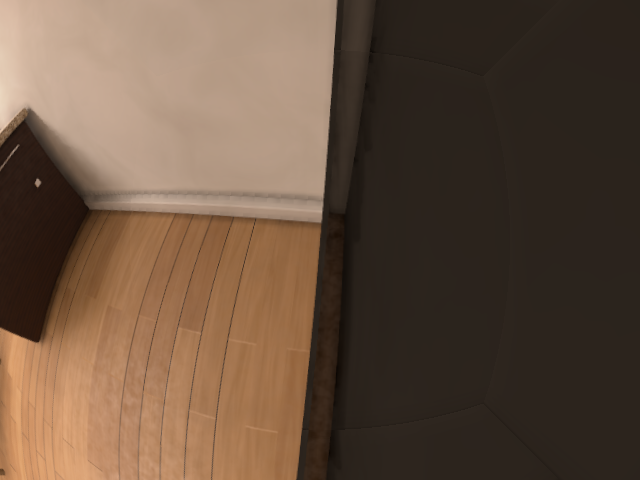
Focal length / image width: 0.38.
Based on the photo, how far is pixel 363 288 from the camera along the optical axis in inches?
17.91

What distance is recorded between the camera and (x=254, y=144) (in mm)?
848

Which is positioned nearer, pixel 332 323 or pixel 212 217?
pixel 332 323

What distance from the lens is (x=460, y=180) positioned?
0.421 ft

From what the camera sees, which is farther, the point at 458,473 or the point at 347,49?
the point at 347,49

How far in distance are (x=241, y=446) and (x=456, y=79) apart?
107.6cm

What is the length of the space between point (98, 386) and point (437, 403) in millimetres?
1381

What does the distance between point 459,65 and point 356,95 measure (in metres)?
0.63

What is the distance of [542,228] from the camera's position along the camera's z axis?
0.204ft

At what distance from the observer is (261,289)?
38.00 inches

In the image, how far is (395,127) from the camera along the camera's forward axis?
0.29 m

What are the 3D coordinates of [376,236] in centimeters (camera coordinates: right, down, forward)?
(9.0, -0.6, 37.9)

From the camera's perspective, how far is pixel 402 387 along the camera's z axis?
0.587ft

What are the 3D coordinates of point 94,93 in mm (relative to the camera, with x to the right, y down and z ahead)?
(-939, -610, 554)

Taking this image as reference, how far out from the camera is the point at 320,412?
0.72 meters

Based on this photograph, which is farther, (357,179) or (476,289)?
(357,179)

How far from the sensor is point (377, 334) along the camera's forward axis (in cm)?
30.1

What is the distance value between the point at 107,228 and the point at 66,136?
63.8 centimetres

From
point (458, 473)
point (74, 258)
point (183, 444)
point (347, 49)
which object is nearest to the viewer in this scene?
point (458, 473)

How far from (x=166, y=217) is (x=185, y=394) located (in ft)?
2.98

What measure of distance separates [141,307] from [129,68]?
3.307 ft

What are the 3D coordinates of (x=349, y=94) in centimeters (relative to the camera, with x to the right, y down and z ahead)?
(9.1, -44.8, 65.0)

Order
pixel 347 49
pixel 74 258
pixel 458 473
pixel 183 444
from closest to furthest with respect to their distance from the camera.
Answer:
pixel 458 473, pixel 347 49, pixel 183 444, pixel 74 258
